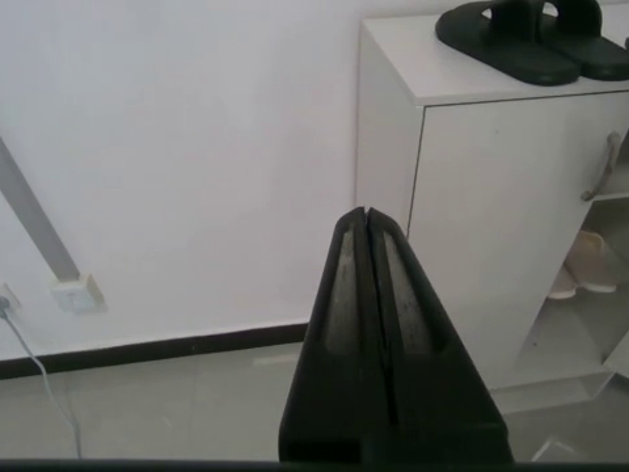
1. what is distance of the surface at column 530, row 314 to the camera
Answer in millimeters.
The camera is 658 millimeters from the surface at column 530, row 314.
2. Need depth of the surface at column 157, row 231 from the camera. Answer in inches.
It's 30.8 inches away.
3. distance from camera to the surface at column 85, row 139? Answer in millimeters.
Depth: 659 millimeters.
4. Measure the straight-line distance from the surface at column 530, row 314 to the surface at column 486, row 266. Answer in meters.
Best guess: 0.170 meters.
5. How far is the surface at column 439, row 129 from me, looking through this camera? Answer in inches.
I'd say 16.1 inches.
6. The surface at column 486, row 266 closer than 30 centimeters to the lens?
No.
